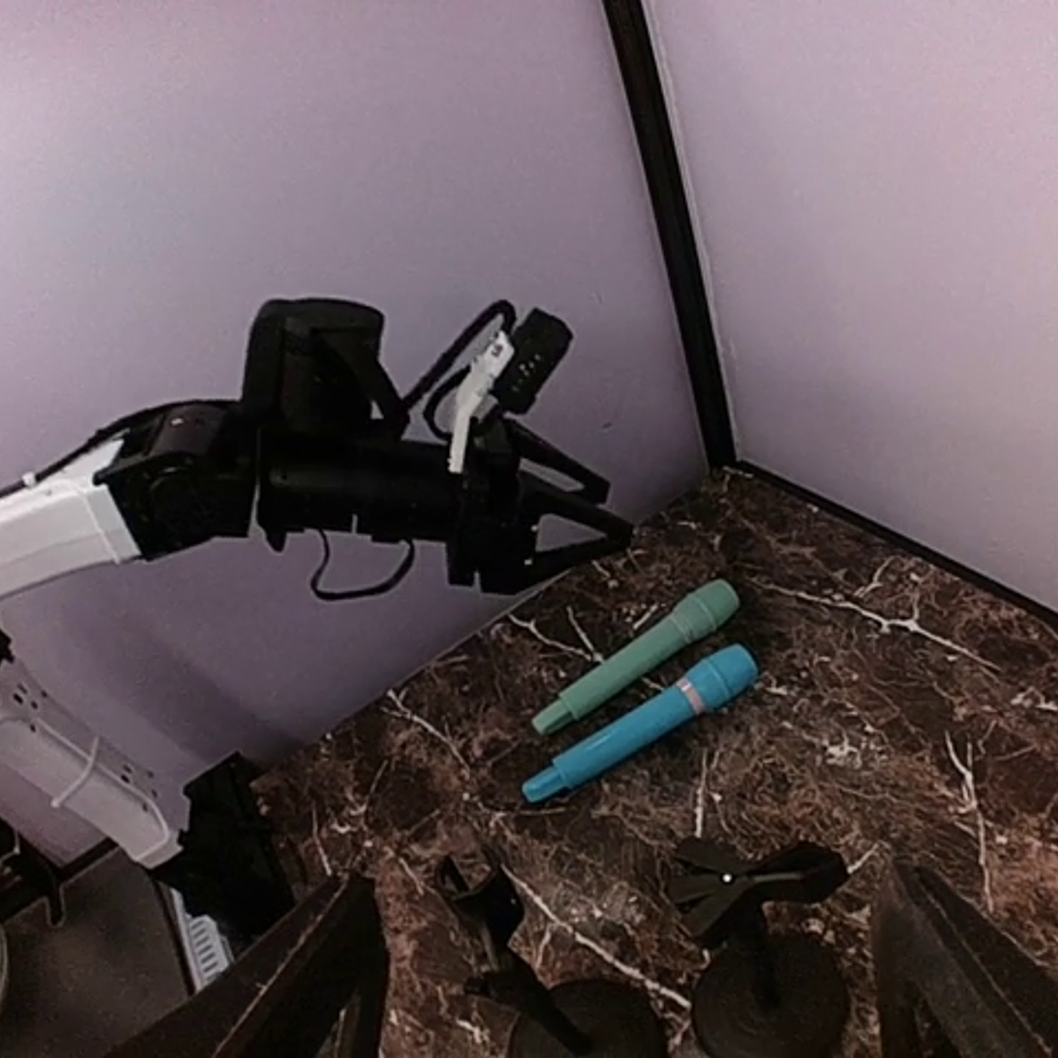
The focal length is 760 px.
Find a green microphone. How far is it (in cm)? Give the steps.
Pixel: (704, 611)
Edges: (533, 724), (733, 591)
Size in pixels = sqrt((733 - 533)^2 + (724 - 591)^2) = 240 px
Physical size ≈ 23.3 cm
Depth = focal length * physical size / size in pixels = 760 * 23.3 / 240 = 73.8 cm
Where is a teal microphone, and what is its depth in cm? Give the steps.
Pixel: (715, 682)
Edges: (523, 792), (752, 661)
Size in pixels = sqrt((752 - 523)^2 + (792 - 661)^2) = 264 px
Physical size ≈ 23.6 cm
Depth = focal length * physical size / size in pixels = 760 * 23.6 / 264 = 67.9 cm
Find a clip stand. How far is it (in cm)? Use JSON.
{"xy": [772, 992], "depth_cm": 42.3}
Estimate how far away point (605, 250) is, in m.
0.81
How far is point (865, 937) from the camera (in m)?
0.48
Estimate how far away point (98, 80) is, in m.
0.44
